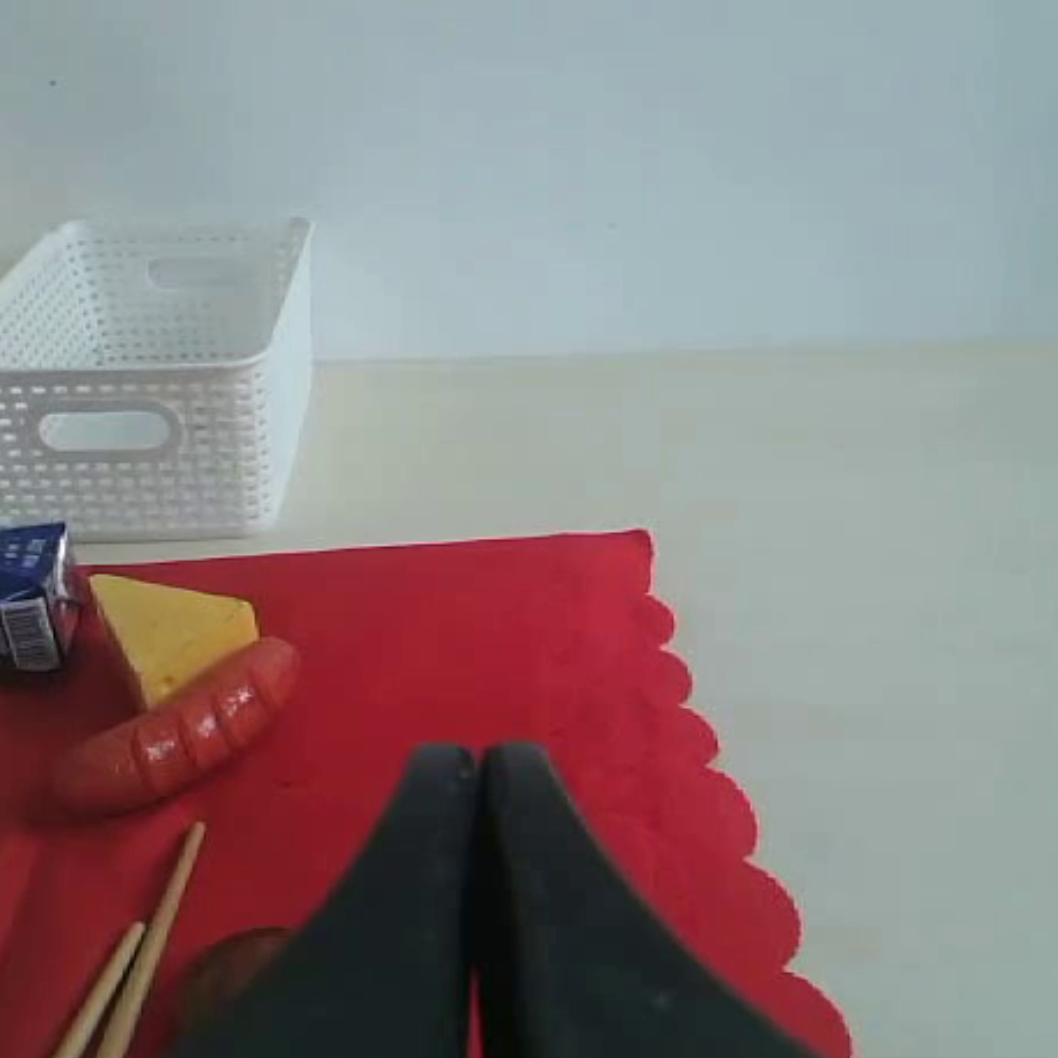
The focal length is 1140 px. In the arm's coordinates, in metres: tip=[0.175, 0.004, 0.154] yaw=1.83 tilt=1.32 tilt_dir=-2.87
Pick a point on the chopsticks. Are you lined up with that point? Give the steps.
Chopsticks: pixel (133, 998)
Going straight down, the gripper lands: below the image
Error right in the image ≈ -0.098 m
Error up in the image ≈ 0.100 m
Image right, in the arm's axes = (cos(yaw), sin(yaw)) = (cos(1.83), sin(1.83)) = (-0.256, 0.967)
Image up, in the arm's axes = (-sin(yaw), cos(yaw)) = (-0.967, -0.256)
Move = error right × image right + error up × image up = -0.098 × (-0.256, 0.967) + 0.100 × (-0.967, -0.256) = (-0.072, -0.120) m
Target = tip + move = (0.175, 0.004) + (-0.072, -0.120) = (0.103, -0.116) m
Length of the move = √((-0.072)² + (-0.120)²) = 0.140 m
Lined up (within 0.02 m)? 0.140 ≥ 0.02, so no
